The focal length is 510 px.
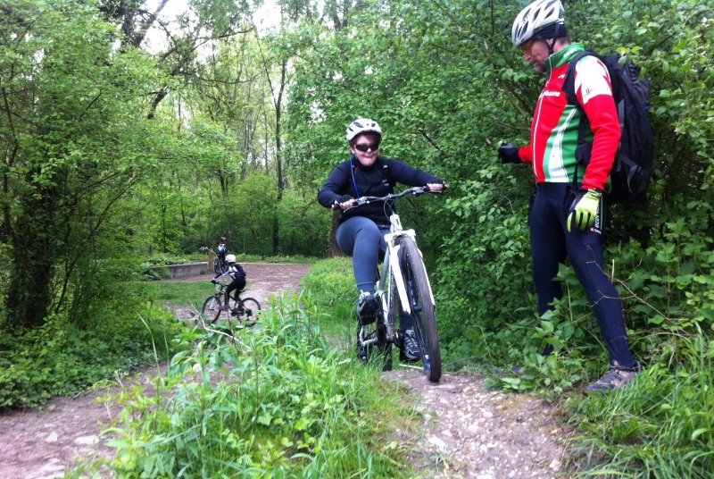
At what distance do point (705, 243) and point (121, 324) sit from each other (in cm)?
683

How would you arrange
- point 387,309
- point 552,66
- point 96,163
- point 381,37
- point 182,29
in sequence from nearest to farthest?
point 552,66 < point 387,309 < point 381,37 < point 96,163 < point 182,29

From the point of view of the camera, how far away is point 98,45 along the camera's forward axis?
6012mm

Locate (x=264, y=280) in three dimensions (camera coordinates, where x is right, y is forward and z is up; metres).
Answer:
(-3.23, 17.91, -1.42)

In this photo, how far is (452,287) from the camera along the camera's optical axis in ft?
16.2

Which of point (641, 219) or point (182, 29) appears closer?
point (641, 219)

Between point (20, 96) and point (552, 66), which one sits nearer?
point (552, 66)

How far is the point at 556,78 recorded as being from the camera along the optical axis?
2732 mm

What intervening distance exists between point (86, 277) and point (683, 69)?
701 centimetres

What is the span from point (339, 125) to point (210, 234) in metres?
24.6

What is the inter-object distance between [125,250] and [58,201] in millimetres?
1187

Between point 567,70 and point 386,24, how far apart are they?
3.21 m

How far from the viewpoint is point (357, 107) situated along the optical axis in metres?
8.75

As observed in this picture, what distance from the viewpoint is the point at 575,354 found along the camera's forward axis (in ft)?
8.40

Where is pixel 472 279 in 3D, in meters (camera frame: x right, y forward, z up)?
(1.03, 4.58, -0.36)

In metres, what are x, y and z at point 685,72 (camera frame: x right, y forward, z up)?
(1.60, 2.49, 0.81)

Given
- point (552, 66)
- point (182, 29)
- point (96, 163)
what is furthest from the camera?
point (182, 29)

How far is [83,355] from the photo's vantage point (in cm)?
622

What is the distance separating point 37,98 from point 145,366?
351cm

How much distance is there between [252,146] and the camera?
126ft

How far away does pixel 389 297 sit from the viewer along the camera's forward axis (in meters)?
3.39

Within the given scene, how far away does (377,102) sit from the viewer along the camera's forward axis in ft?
29.2

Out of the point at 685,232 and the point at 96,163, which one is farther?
the point at 96,163
